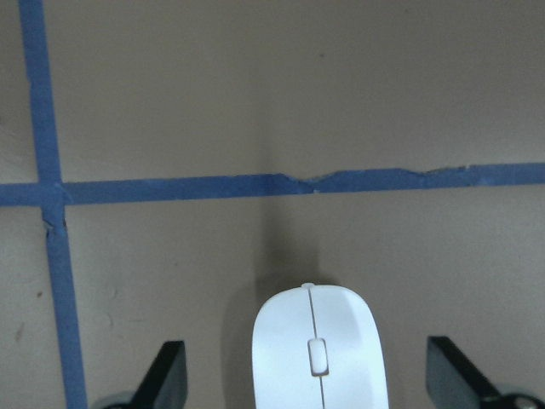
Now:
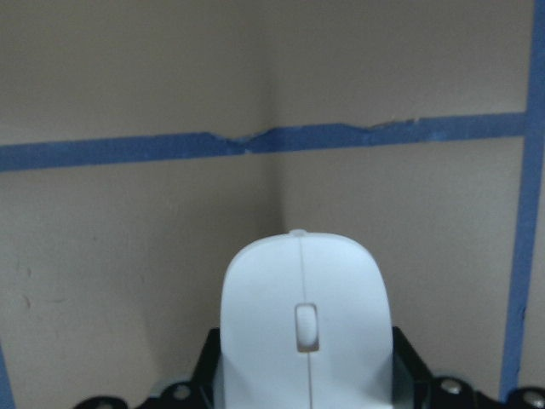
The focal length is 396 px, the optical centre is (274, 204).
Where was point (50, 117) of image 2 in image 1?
[148, 157]
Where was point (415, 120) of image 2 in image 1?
[467, 167]
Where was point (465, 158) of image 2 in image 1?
[512, 201]
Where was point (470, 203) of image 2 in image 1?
[517, 243]
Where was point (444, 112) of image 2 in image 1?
[492, 160]
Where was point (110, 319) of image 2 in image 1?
[183, 339]
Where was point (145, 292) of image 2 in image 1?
[217, 316]
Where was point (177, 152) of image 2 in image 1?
[254, 190]
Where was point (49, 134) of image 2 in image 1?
[146, 171]
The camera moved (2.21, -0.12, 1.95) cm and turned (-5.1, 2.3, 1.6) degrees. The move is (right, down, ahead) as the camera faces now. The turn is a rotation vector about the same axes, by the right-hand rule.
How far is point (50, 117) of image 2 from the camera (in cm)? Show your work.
Match in image 1: (148, 157)
Lens distortion: small
With the camera's turn undone = (148, 157) rotated by (5.1, -2.3, -1.6) degrees = (126, 124)
Parallax in x = 126 - 50 = 76 px
Pixels from centre = 126 - 274 = -148 px
Depth = (focal length * move right - pixels from centre * move ahead) / parallax = (396 * 2.21 - (-148) * 1.95) / 76 = (875.16 - (-288.6)) / 76 = 1163.76 / 76 = 15.3 cm
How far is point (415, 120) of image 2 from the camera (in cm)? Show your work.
Match in image 1: (467, 167)
Lens distortion: small
With the camera's turn undone = (467, 167) rotated by (5.1, -2.3, -1.6) degrees = (448, 127)
Parallax in x = 448 - 415 = 33 px
Pixels from centre = 448 - 274 = 174 px
Depth = (focal length * move right - pixels from centre * move ahead) / parallax = (396 * 2.21 - 174 * 1.95) / 33 = (875.16 - 339.3) / 33 = 535.86 / 33 = 16.2 cm
